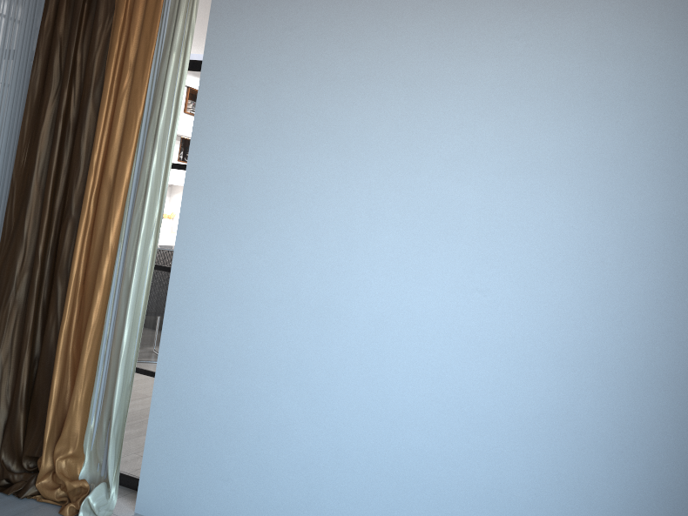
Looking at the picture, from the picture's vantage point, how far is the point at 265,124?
11.1ft

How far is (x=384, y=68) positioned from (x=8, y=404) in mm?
2367

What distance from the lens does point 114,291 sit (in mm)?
3630

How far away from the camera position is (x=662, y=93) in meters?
2.76

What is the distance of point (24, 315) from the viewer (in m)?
3.72

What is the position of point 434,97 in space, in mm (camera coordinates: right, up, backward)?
(365, 648, -3092)

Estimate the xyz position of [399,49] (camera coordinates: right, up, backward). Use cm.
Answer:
(23, 87, -315)

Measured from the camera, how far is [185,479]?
351 cm

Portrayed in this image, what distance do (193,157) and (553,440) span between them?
196 cm

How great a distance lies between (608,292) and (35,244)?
103 inches

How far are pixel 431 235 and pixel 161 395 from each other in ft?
4.82

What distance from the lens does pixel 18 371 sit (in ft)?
12.0

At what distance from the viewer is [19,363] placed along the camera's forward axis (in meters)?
3.66

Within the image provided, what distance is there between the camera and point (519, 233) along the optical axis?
2952 millimetres

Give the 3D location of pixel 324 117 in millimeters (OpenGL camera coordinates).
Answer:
(-84, 601, -3280)

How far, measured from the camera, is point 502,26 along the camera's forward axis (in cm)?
299

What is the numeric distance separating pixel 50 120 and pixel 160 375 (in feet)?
4.40

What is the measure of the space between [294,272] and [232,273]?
31cm

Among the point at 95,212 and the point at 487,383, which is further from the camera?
the point at 95,212

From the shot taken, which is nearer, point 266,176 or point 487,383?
point 487,383

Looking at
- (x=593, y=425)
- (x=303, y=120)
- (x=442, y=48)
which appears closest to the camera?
(x=593, y=425)

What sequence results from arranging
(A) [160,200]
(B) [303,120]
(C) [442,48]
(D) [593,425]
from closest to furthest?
(D) [593,425] < (C) [442,48] < (B) [303,120] < (A) [160,200]

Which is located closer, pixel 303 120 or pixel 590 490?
pixel 590 490
